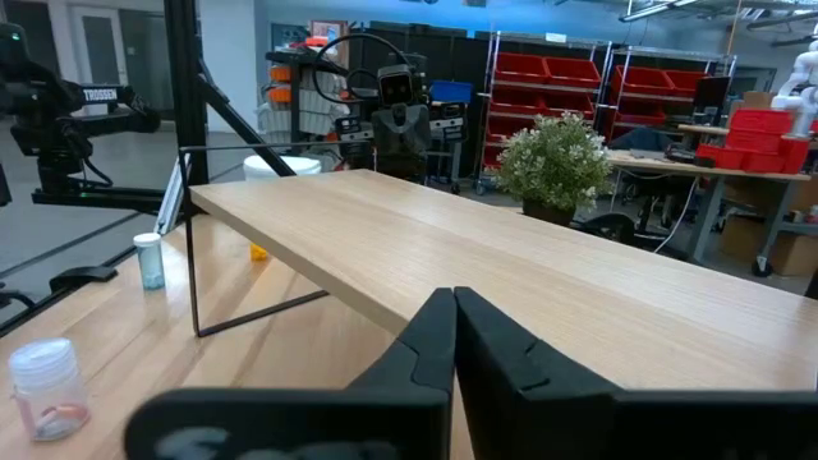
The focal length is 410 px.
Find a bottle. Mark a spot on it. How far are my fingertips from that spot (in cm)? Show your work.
Where the fingertips would meet: pixel (450, 302), depth ≈ 10.9 cm
Bottle: pixel (49, 390), depth ≈ 26.2 cm
Ahead = object depth − fingertip depth = 26.2 − 10.9 = 15.3 cm
Right of the fingertips ≈ -24.2 cm
Down from the fingertips ≈ 8.3 cm
Distance = √(ahead² + right² + down²) = √(15.3² + (-24.2)² + 8.3²) = 29.8 cm
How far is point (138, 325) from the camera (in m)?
0.403
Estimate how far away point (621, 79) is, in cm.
422.3
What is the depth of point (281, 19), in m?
4.561
